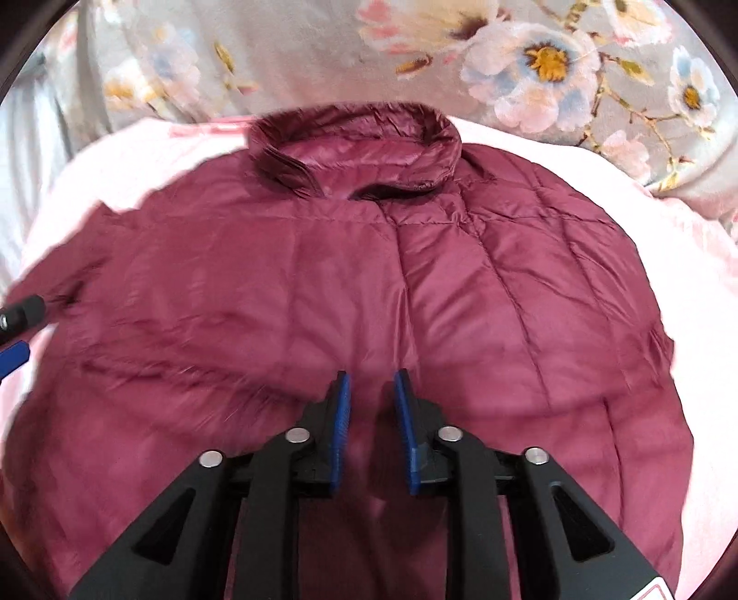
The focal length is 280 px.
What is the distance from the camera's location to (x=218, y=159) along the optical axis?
265 mm

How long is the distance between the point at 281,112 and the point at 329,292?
23.6 cm

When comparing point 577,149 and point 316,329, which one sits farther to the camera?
point 577,149

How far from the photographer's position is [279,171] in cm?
22.3

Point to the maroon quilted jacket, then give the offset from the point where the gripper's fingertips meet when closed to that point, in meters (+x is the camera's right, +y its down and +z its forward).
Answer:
[322, 286], offset (-0.028, -0.050, 0.029)

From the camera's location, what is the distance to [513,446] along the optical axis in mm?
93

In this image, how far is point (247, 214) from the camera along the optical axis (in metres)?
0.21

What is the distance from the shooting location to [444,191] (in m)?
0.21

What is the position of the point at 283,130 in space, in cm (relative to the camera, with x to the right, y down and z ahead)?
(-9.6, -19.9, 26.2)

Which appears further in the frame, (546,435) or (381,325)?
(381,325)

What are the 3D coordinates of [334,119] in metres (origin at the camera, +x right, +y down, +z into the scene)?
(-0.040, -0.214, 0.268)

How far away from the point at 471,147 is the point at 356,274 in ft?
0.63

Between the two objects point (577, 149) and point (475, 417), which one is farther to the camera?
point (577, 149)

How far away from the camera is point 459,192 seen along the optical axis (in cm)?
20.8

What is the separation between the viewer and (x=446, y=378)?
0.12 meters

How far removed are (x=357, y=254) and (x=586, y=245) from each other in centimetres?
16.0

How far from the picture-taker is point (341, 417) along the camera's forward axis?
88 millimetres
